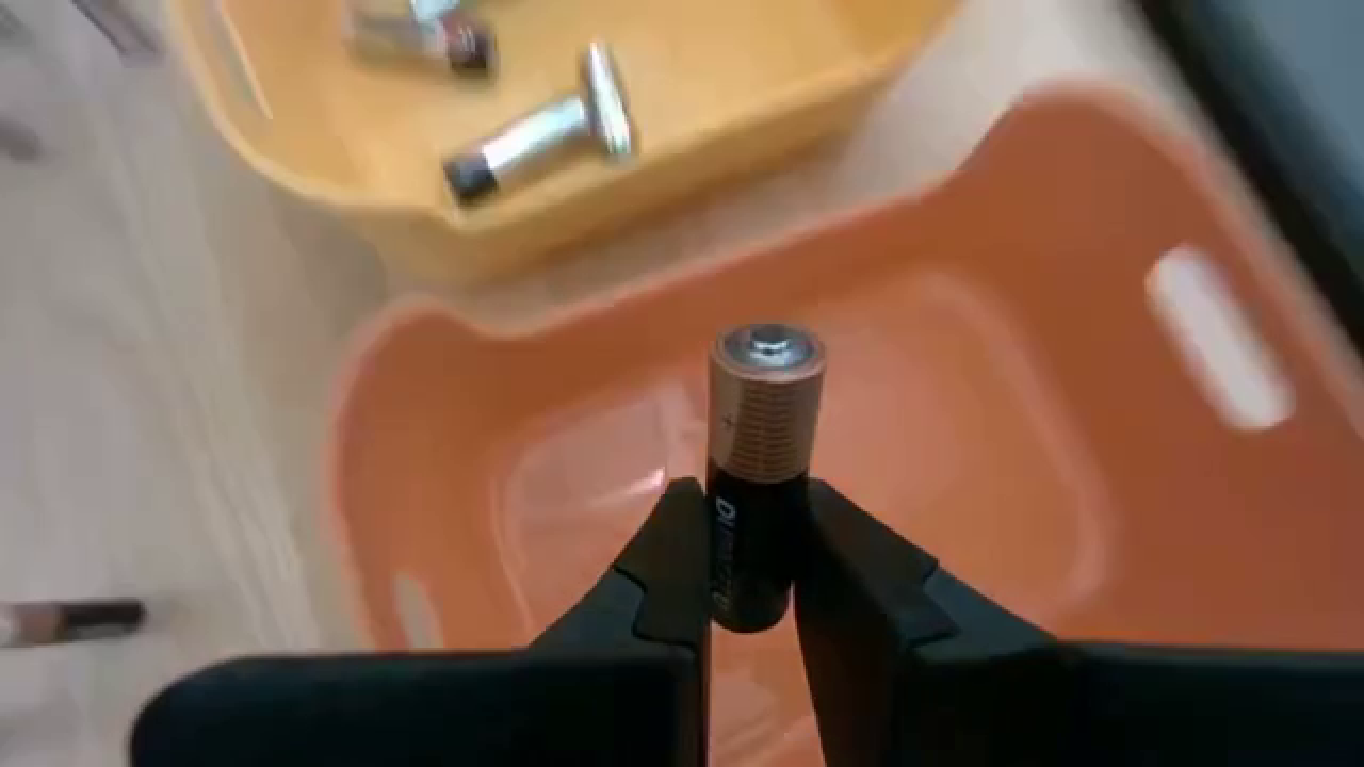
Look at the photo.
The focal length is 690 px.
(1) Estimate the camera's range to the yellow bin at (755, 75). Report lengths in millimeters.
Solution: 238
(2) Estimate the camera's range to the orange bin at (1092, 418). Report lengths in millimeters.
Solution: 203
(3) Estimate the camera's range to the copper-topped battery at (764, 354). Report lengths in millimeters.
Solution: 82
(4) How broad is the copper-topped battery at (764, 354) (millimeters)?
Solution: 13
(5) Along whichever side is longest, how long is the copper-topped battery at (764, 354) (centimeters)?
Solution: 1.9
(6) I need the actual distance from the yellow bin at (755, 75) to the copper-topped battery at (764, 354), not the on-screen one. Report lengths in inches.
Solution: 7.4
